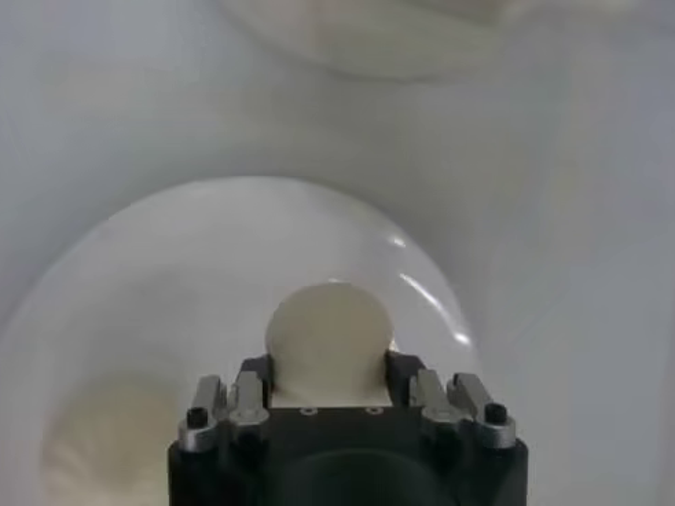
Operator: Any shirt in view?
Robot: no
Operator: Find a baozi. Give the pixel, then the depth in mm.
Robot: (330, 337), 226 millimetres
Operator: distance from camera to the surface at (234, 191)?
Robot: around 274 millimetres
